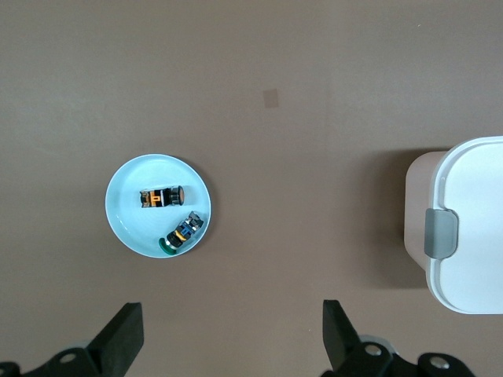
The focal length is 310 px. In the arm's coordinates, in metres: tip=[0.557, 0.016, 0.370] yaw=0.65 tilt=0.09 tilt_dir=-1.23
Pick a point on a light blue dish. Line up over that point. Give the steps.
Light blue dish: pixel (130, 223)
Going straight down, the gripper lands at: (254, 189)
Offset right in the picture ≈ -0.224 m
Offset up in the picture ≈ -0.061 m
Picture right, in the arm's axes = (cos(yaw), sin(yaw)) = (cos(0.65), sin(0.65)) = (0.796, 0.605)
Picture up, in the arm's axes = (-sin(yaw), cos(yaw)) = (-0.605, 0.796)
Move = offset right × picture right + offset up × picture up = -0.224 × (0.796, 0.605) + (-0.061) × (-0.605, 0.796) = (-0.141, -0.184) m
New position = tip + move = (0.557, 0.016) + (-0.141, -0.184) = (0.416, -0.168) m
Length of the move = √((-0.141)² + (-0.184)²) = 0.232 m
Lined up to begin with (within 0.02 m)? 0.232 ≥ 0.02, so no
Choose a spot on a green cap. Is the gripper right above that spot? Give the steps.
Green cap: pixel (181, 232)
Going straight down, the gripper lands at: (254, 189)
Offset right in the picture ≈ -0.122 m
Offset up in the picture ≈ -0.067 m
Picture right, in the arm's axes = (cos(yaw), sin(yaw)) = (cos(0.65), sin(0.65)) = (0.796, 0.605)
Picture up, in the arm's axes = (-sin(yaw), cos(yaw)) = (-0.605, 0.796)
Move = offset right × picture right + offset up × picture up = -0.122 × (0.796, 0.605) + (-0.067) × (-0.605, 0.796) = (-0.057, -0.127) m
New position = tip + move = (0.557, 0.016) + (-0.057, -0.127) = (0.500, -0.111) m
Length of the move = √((-0.057)² + (-0.127)²) = 0.139 m
Lined up (within 0.02 m)? 0.139 ≥ 0.02, so no
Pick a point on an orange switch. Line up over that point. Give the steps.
Orange switch: pixel (161, 196)
Going straight down, the gripper lands at: (254, 189)
Offset right in the picture ≈ -0.153 m
Offset up in the picture ≈ -0.004 m
Picture right, in the arm's axes = (cos(yaw), sin(yaw)) = (cos(0.65), sin(0.65)) = (0.796, 0.605)
Picture up, in the arm's axes = (-sin(yaw), cos(yaw)) = (-0.605, 0.796)
Move = offset right × picture right + offset up × picture up = -0.153 × (0.796, 0.605) + (-0.004) × (-0.605, 0.796) = (-0.119, -0.096) m
New position = tip + move = (0.557, 0.016) + (-0.119, -0.096) = (0.438, -0.080) m
Length of the move = √((-0.119)² + (-0.096)²) = 0.153 m
Lined up to begin with (within 0.02 m)? 0.153 ≥ 0.02, so no
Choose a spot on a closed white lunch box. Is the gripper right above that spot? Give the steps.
Closed white lunch box: pixel (473, 235)
Going straight down, the gripper lands at: (254, 189)
Offset right in the picture ≈ 0.281 m
Offset up in the picture ≈ -0.037 m
Picture right, in the arm's axes = (cos(yaw), sin(yaw)) = (cos(0.65), sin(0.65)) = (0.796, 0.605)
Picture up, in the arm's axes = (-sin(yaw), cos(yaw)) = (-0.605, 0.796)
Move = offset right × picture right + offset up × picture up = 0.281 × (0.796, 0.605) + (-0.037) × (-0.605, 0.796) = (0.246, 0.141) m
New position = tip + move = (0.557, 0.016) + (0.246, 0.141) = (0.803, 0.157) m
Length of the move = √(0.246² + 0.141²) = 0.284 m
Lined up (within 0.02 m)? 0.284 ≥ 0.02, so no
